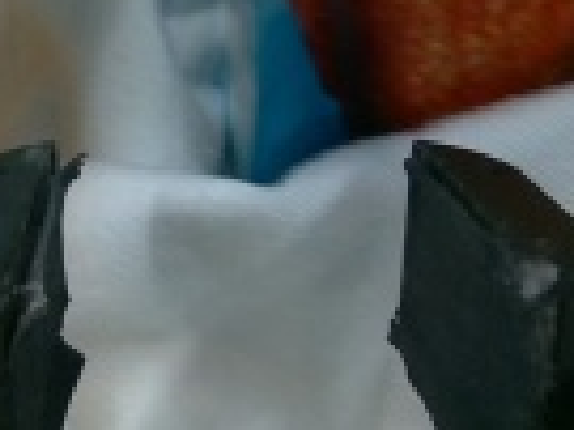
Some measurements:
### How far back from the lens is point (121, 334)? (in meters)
Approx. 0.169 m.

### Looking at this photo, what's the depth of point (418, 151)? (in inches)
Approx. 4.1 in.

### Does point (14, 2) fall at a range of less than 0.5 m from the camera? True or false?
True.

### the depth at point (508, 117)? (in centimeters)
Approx. 17.0 cm.

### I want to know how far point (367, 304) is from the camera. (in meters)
Approx. 0.171 m.

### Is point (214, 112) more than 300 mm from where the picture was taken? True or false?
False.

